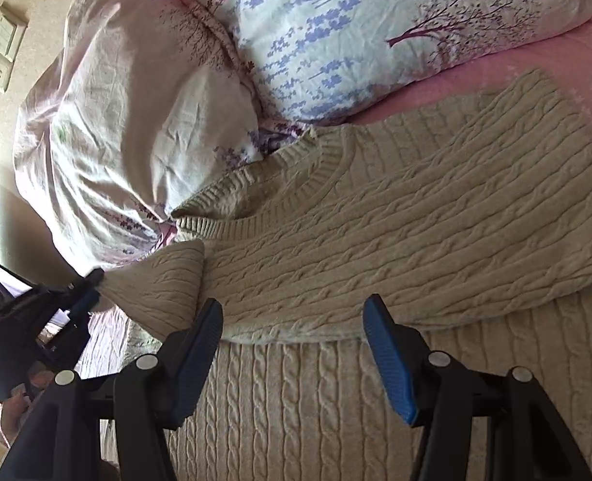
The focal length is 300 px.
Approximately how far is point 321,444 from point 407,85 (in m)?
0.288

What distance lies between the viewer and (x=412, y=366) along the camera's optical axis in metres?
0.074

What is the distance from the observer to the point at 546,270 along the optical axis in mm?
104

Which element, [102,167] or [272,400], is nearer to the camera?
[272,400]

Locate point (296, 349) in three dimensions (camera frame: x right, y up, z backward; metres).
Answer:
(0.000, -0.075, -0.195)

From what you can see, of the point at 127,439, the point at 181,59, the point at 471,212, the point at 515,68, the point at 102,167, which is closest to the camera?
the point at 127,439

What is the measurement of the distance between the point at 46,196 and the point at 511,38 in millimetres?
599

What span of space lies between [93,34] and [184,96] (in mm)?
134

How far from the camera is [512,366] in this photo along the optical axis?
105mm

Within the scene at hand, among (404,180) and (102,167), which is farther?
(102,167)

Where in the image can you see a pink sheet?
[536, 57]

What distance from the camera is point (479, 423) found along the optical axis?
10.1 cm

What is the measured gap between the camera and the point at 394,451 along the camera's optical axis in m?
0.122

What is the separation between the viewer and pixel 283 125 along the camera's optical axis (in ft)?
0.903

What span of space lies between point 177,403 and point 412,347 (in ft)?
0.229

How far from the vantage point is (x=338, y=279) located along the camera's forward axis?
0.188 m

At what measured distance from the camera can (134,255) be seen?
1.389ft

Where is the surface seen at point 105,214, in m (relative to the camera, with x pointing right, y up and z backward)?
(-0.255, 0.032, -0.340)
